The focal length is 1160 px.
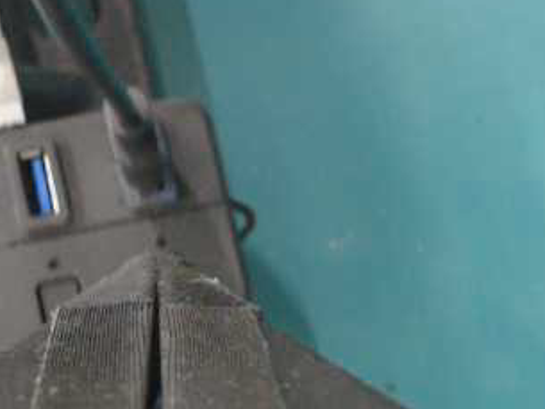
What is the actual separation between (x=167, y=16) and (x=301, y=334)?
3.31 inches

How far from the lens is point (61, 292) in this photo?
0.689 feet

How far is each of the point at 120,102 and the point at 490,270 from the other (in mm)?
136

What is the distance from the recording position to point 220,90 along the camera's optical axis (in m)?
0.282

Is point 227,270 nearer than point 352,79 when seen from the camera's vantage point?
Yes

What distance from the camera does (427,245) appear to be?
28.0cm

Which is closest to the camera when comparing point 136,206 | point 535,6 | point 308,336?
point 136,206

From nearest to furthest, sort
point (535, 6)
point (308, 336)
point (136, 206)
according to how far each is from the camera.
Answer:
point (136, 206) → point (308, 336) → point (535, 6)

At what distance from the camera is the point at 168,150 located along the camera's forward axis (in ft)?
0.717

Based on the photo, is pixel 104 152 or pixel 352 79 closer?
pixel 104 152

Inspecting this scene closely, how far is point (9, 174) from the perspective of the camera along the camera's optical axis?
21.3 centimetres

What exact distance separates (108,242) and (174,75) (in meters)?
0.078

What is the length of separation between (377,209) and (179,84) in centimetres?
5.6

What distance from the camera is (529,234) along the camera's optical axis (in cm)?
28.4

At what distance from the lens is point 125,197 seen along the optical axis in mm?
213

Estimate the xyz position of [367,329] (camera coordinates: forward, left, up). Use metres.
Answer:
(0.273, -0.022, -0.029)

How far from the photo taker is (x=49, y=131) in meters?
0.217

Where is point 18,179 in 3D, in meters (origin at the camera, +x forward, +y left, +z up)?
(0.212, 0.047, 0.005)

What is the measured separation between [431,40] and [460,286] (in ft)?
0.202

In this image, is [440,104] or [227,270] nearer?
[227,270]

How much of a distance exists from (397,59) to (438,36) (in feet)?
0.040

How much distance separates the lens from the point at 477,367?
0.901ft

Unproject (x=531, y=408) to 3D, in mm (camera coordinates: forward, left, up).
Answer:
(274, -60, -48)
